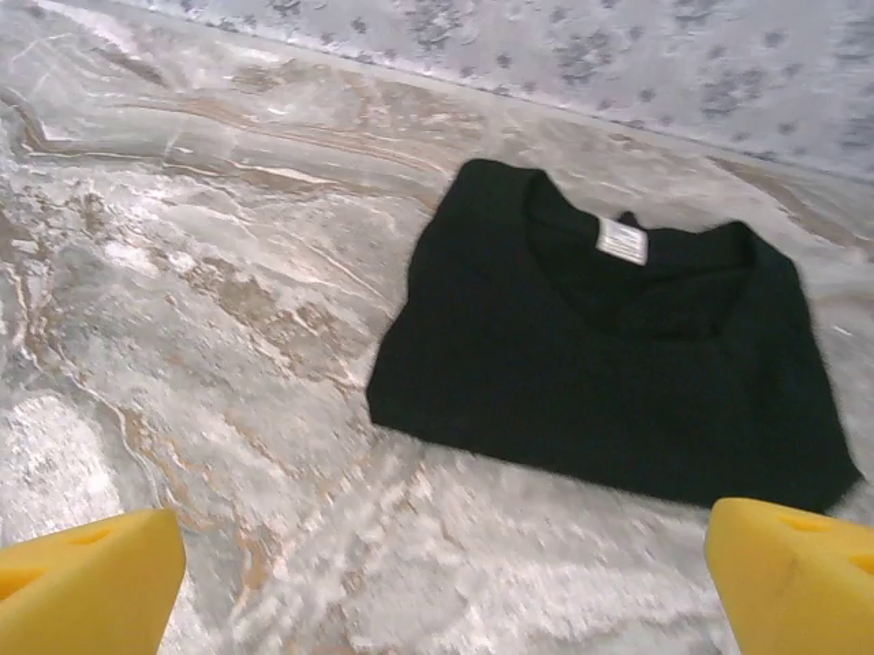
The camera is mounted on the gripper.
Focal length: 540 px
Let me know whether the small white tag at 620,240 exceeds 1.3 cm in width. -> yes
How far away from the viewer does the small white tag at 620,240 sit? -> Somewhere near 31.5 cm.
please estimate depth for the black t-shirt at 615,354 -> I'd estimate 28.5 cm.
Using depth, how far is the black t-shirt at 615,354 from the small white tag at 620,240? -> The distance is about 7.3 cm.
